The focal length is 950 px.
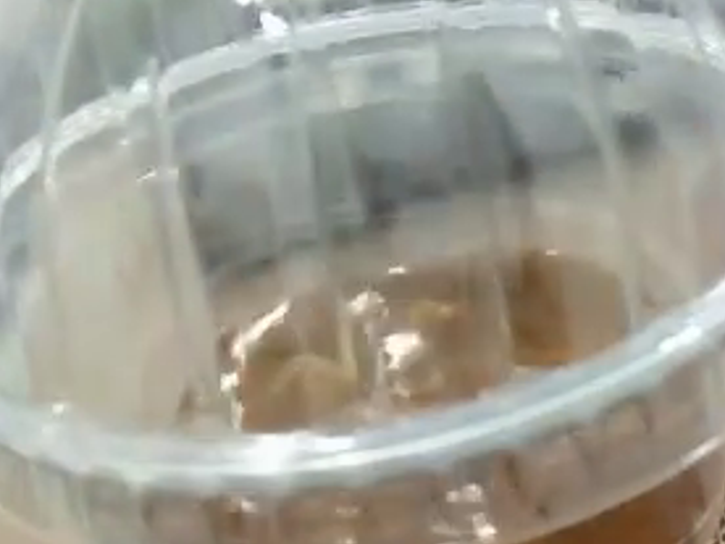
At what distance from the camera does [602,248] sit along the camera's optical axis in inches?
3.04

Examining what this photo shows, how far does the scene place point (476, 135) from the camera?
3.05 inches

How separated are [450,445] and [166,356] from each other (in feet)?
0.082

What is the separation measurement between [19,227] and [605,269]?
0.051 metres

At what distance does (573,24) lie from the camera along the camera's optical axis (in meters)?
0.077

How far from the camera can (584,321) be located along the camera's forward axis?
0.253ft

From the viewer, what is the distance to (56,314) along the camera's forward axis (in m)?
0.081

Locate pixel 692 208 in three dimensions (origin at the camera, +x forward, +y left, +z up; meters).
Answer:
(0.078, -0.028, 0.005)

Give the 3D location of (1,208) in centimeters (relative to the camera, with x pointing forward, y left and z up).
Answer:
(8.2, 3.3, 0.5)

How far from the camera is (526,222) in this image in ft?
0.254

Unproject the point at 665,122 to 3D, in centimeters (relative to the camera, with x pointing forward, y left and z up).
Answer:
(7.8, -2.6, 1.3)

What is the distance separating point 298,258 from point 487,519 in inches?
1.02

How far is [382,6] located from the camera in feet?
0.253

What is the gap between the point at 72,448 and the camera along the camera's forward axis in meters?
0.077

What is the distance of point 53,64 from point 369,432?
0.137 feet

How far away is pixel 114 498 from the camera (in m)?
0.075

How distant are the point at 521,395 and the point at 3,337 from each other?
4.6 centimetres

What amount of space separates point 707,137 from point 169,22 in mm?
47
